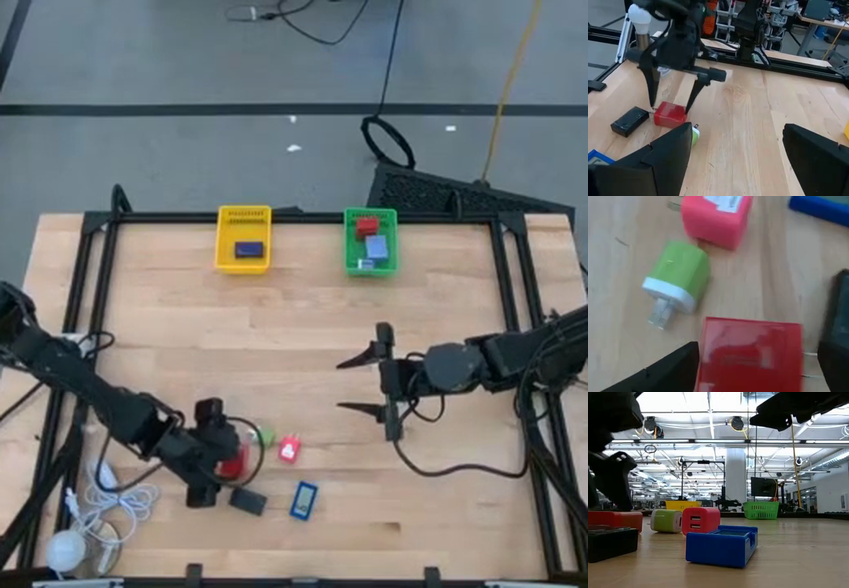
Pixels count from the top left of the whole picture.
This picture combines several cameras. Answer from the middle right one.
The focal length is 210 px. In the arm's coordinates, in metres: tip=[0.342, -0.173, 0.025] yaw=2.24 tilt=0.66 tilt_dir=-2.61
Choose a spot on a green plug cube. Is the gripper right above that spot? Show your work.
Green plug cube: pixel (676, 275)
Spot straight below the gripper: (754, 350)
Offset right in the image ≈ -0.046 m
Offset up in the image ≈ 0.042 m
Image right, in the arm's axes = (cos(yaw), sin(yaw)) = (cos(2.24), sin(2.24)) = (-0.620, 0.784)
Image up, in the arm's axes = (-sin(yaw), cos(yaw)) = (-0.784, -0.620)
Move = offset right × image right + offset up × image up = -0.046 × (-0.620, 0.784) + 0.042 × (-0.784, -0.620) = (-0.004, -0.062) m
Target = tip + move = (0.342, -0.173) + (-0.004, -0.062) = (0.338, -0.235) m
Length of the move = √((-0.004)² + (-0.062)²) = 0.062 m
Lined up (within 0.02 m)? 0.062 ≥ 0.02, so no
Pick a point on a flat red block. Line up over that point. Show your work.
Flat red block: pixel (751, 362)
Spot straight below the gripper: (754, 350)
Offset right in the image ≈ -0.002 m
Offset up in the image ≈ -0.006 m
Image right, in the arm's axes = (cos(yaw), sin(yaw)) = (cos(2.24), sin(2.24)) = (-0.620, 0.784)
Image up, in the arm's axes = (-sin(yaw), cos(yaw)) = (-0.784, -0.620)
Move = offset right × image right + offset up × image up = -0.002 × (-0.620, 0.784) + (-0.006) × (-0.784, -0.620) = (0.006, 0.002) m
Target = tip + move = (0.342, -0.173) + (0.006, 0.002) = (0.348, -0.171) m
Length of the move = √(0.006² + 0.002²) = 0.006 m
Lined up before moving (within 0.02 m)? 0.006 < 0.02, so yes
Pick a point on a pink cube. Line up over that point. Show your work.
Pink cube: pixel (717, 215)
Spot straight below the gripper: (754, 350)
Offset right in the image ≈ -0.024 m
Offset up in the image ≈ 0.080 m
Image right, in the arm's axes = (cos(yaw), sin(yaw)) = (cos(2.24), sin(2.24)) = (-0.620, 0.784)
Image up, in the arm's axes = (-sin(yaw), cos(yaw)) = (-0.784, -0.620)
Move = offset right × image right + offset up × image up = -0.024 × (-0.620, 0.784) + 0.080 × (-0.784, -0.620) = (-0.048, -0.068) m
Target = tip + move = (0.342, -0.173) + (-0.048, -0.068) = (0.294, -0.241) m
Length of the move = √((-0.048)² + (-0.068)²) = 0.083 m
Lined up before moving (within 0.02 m)? 0.083 ≥ 0.02, so no
